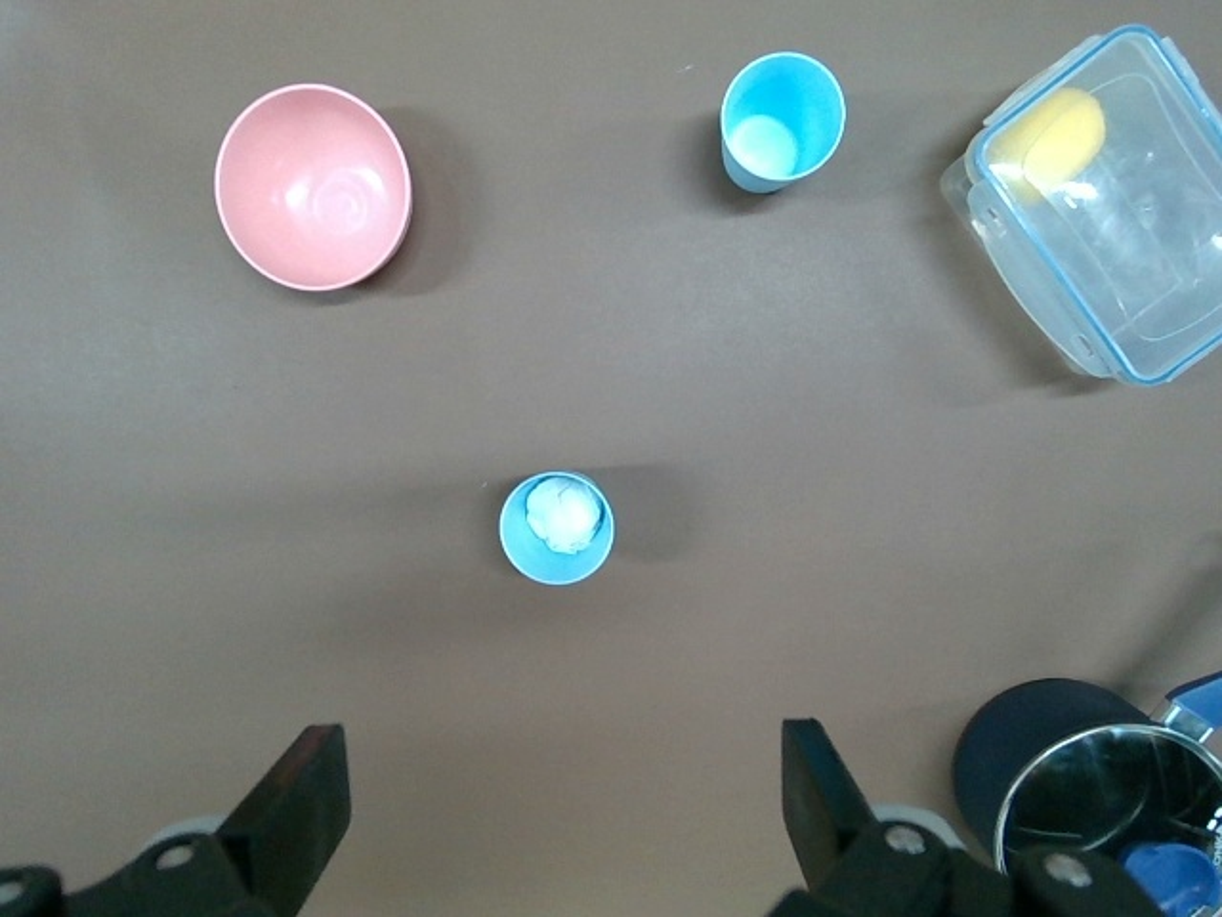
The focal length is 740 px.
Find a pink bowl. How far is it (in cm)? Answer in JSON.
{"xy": [312, 167], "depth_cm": 53.2}
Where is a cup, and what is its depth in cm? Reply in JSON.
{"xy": [783, 106], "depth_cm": 51.1}
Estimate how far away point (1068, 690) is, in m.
0.561
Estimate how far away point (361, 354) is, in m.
0.562
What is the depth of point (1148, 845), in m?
0.471
